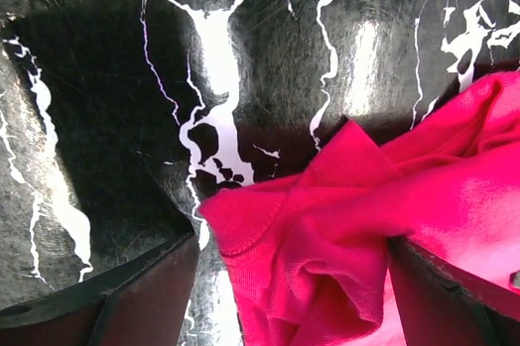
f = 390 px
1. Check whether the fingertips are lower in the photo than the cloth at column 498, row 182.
Yes.
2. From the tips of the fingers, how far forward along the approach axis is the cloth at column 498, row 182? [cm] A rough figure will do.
Estimated 1 centimetre.
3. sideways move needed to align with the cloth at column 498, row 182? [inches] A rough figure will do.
Around 3 inches right.
